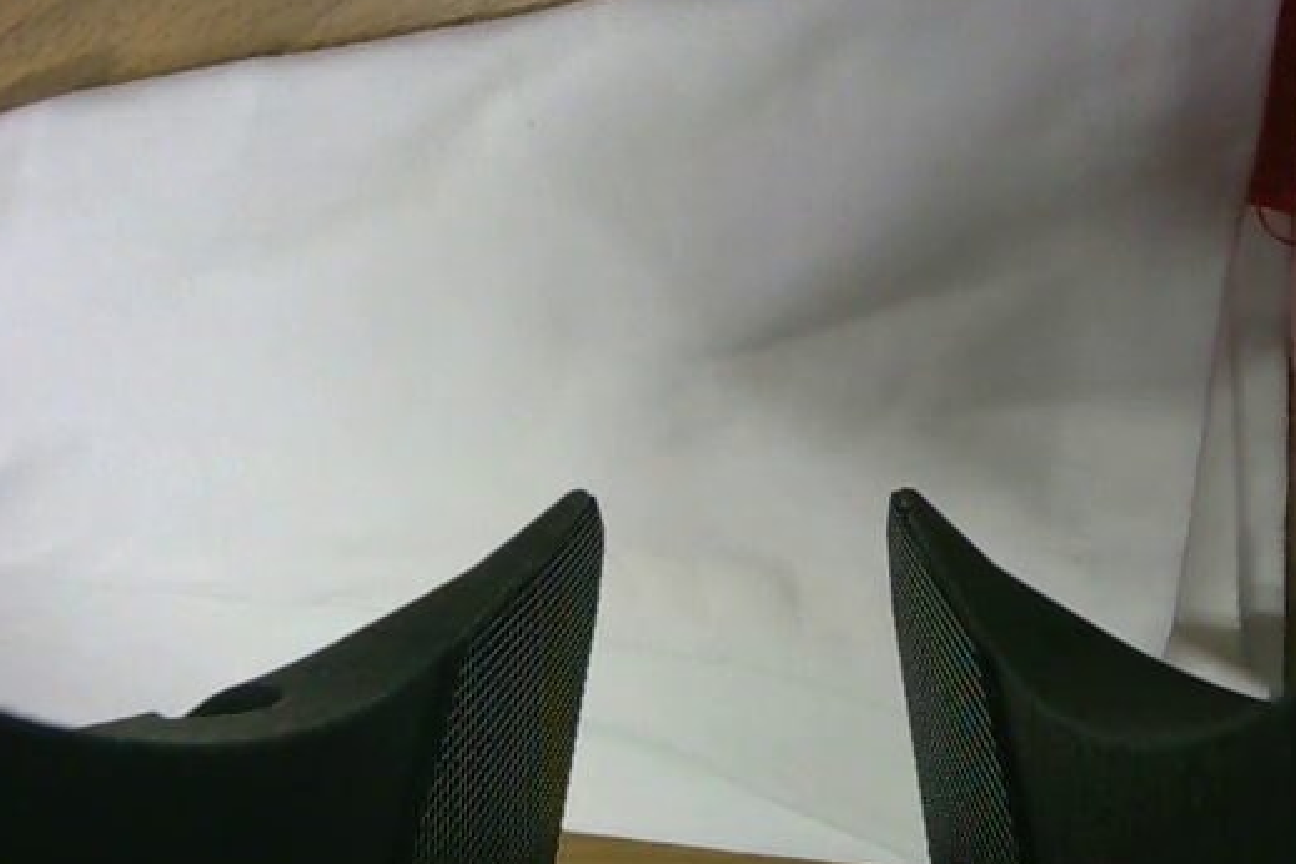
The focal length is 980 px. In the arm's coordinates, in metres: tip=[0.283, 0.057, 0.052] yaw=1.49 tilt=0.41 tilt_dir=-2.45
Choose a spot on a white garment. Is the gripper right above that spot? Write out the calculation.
White garment: at (735, 258)
Spot straight below the gripper: (808, 375)
Gap right in the image ≈ -0.012 m
Gap up in the image ≈ 0.023 m
Image right, in the arm's axes = (cos(yaw), sin(yaw)) = (cos(1.49), sin(1.49)) = (0.081, 0.997)
Image up, in the arm's axes = (-sin(yaw), cos(yaw)) = (-0.997, 0.081)
Move = gap right · image right + gap up · image up = -0.012 · (0.081, 0.997) + 0.023 · (-0.997, 0.081) = (-0.024, -0.010) m
New position = tip + move = (0.283, 0.057) + (-0.024, -0.010) = (0.259, 0.047) m
Distance to move = √((-0.024)² + (-0.010)²) = 0.026 m
Lined up (within 0.02 m)? 0.026 ≥ 0.02, so no
